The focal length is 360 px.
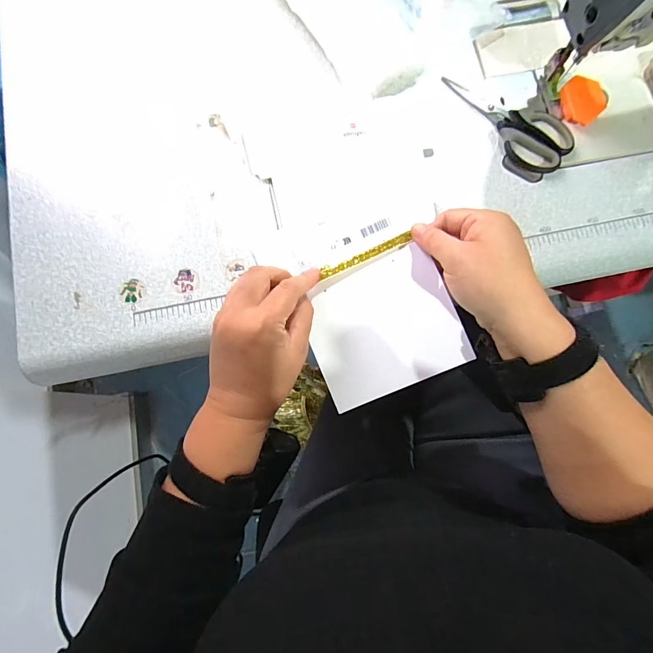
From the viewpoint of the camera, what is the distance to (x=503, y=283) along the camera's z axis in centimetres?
25.4

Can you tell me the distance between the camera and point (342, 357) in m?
0.33

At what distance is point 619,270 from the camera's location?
14.96 inches

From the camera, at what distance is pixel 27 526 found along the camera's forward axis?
57.1cm

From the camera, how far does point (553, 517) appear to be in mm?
341

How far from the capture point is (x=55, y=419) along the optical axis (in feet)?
2.22

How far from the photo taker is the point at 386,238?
32.6 centimetres

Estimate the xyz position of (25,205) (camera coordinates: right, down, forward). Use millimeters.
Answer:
(-287, -116, 348)

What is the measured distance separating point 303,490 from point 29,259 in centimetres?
37.9

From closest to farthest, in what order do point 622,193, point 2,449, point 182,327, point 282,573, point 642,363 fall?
1. point 282,573
2. point 182,327
3. point 622,193
4. point 2,449
5. point 642,363

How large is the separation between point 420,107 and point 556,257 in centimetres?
20.7

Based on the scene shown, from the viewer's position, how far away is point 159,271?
34.1cm

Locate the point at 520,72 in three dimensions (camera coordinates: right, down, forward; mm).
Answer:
(211, -276, 396)

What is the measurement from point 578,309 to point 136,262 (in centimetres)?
117.1

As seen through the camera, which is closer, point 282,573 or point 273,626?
point 273,626

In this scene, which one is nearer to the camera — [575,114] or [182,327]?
[182,327]

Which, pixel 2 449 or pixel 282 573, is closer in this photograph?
pixel 282 573

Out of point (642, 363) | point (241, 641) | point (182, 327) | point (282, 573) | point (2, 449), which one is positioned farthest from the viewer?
point (642, 363)

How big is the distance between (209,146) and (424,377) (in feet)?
1.01

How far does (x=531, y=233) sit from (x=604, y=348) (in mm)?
992

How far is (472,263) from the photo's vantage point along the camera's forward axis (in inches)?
10.32

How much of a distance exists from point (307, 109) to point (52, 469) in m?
0.71

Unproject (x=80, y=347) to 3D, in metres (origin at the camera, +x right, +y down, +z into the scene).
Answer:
(-0.220, 0.019, 0.326)
